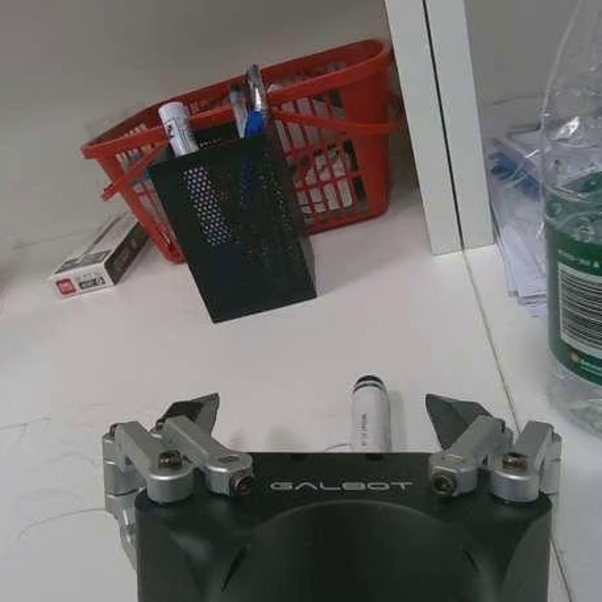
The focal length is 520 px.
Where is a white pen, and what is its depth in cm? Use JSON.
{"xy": [366, 411], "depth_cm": 21.3}
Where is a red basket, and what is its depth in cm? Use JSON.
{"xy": [318, 128], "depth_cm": 36.1}
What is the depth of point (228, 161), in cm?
28.7
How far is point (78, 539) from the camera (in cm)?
21.8
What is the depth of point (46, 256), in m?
0.59
